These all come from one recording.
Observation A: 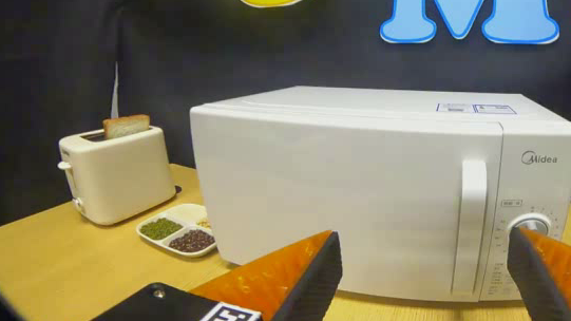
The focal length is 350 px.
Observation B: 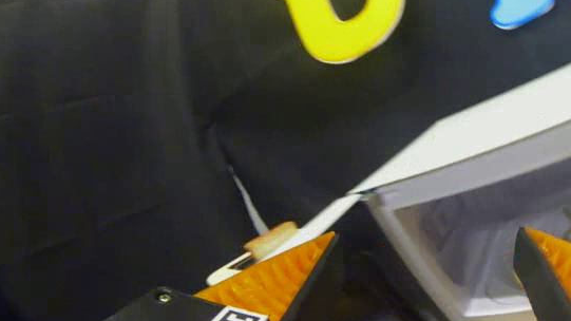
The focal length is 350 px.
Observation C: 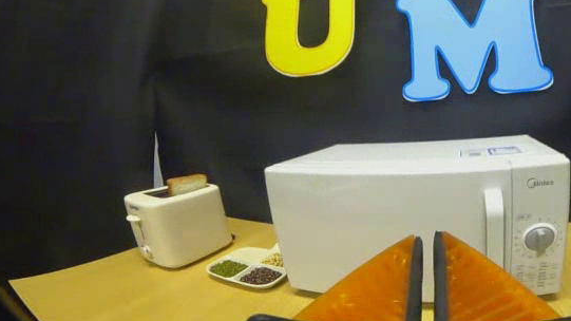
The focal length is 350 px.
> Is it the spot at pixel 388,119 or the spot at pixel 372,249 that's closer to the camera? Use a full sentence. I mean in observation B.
Between the spot at pixel 388,119 and the spot at pixel 372,249, the one that comes first in depth is the spot at pixel 372,249.
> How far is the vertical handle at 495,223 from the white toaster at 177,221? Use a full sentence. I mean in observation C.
The Euclidean distance from the vertical handle at 495,223 to the white toaster at 177,221 measures 0.548 m.
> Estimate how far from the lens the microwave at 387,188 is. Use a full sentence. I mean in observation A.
Relative to the camera, the microwave at 387,188 sits at a depth of 0.286 m.
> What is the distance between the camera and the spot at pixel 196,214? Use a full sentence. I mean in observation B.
Seen from the camera, the spot at pixel 196,214 lies at a depth of 0.923 m.
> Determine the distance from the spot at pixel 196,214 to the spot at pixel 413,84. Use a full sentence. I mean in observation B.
The spot at pixel 196,214 and the spot at pixel 413,84 are 0.678 m apart.
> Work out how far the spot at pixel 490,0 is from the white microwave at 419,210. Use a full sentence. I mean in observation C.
Measured point to point, the spot at pixel 490,0 and the white microwave at 419,210 are 0.561 m apart.
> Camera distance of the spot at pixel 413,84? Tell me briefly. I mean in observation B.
The depth of the spot at pixel 413,84 is 0.548 m.
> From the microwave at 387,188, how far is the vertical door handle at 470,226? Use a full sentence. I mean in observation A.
The direct distance between the microwave at 387,188 and the vertical door handle at 470,226 works out to 0.079 m.
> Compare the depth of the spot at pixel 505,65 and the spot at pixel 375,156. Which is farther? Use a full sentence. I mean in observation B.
Of the spot at pixel 505,65 and the spot at pixel 375,156, the one farther from the camera is the spot at pixel 375,156.
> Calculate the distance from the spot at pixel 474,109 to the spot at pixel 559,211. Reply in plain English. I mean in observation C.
Straight-line distance, the spot at pixel 474,109 to the spot at pixel 559,211: 0.392 m.
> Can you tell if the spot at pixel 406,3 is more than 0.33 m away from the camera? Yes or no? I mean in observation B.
Yes.
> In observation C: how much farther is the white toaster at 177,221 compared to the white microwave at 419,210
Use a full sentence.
The camera's distance to the white toaster at 177,221 is greater than its distance to the white microwave at 419,210 by 0.271 m.
